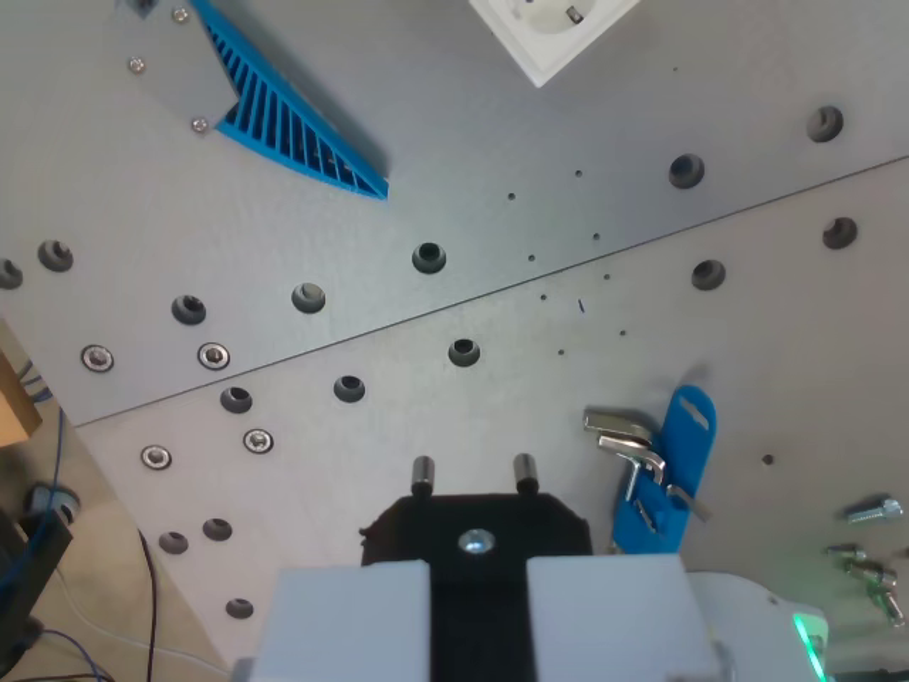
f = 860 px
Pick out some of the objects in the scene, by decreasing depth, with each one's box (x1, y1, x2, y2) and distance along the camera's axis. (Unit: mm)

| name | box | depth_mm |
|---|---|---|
| metal hex bolt | [825, 544, 868, 561] | 557 |
| metal hex bolt | [847, 563, 898, 590] | 556 |
| metal hex bolt | [847, 497, 903, 524] | 538 |
| metal hex bolt | [141, 445, 172, 470] | 516 |
| metal hex bolt | [243, 429, 274, 455] | 511 |
| blue plastic holder | [612, 385, 717, 554] | 489 |
| metal hex bolt | [197, 342, 230, 371] | 486 |
| metal hex bolt | [81, 345, 114, 372] | 485 |
| blue ribbed plastic bracket | [193, 0, 388, 199] | 400 |

